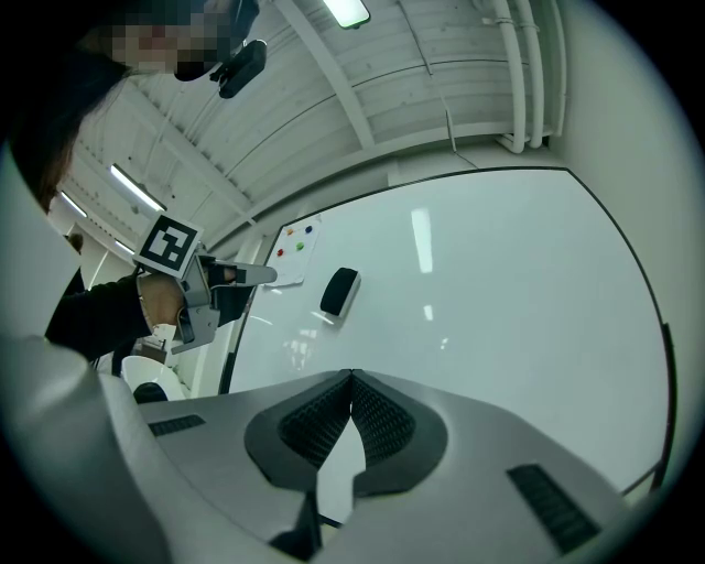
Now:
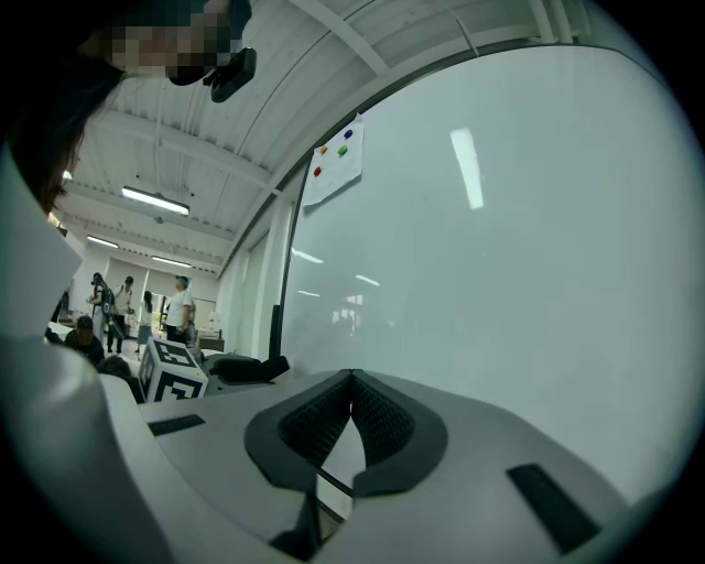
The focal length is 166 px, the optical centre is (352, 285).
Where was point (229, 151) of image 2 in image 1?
[219, 171]
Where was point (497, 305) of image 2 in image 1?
hidden
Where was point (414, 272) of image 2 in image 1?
[311, 365]
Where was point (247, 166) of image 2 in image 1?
[231, 190]
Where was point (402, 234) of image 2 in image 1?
[311, 340]
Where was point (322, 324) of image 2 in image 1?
[262, 377]
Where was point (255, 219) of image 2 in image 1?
[225, 238]
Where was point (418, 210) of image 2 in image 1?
[321, 328]
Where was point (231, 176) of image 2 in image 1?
[214, 194]
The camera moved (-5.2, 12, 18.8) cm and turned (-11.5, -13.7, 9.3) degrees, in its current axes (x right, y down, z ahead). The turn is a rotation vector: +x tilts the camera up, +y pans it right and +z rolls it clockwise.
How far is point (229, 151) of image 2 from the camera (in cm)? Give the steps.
Match in image 1: (219, 171)
Lens distortion: too large to triangulate
Depth ≈ 131.8 cm
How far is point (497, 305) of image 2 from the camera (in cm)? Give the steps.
Match in image 1: hidden, so can't triangulate
Depth ≈ 11.8 cm
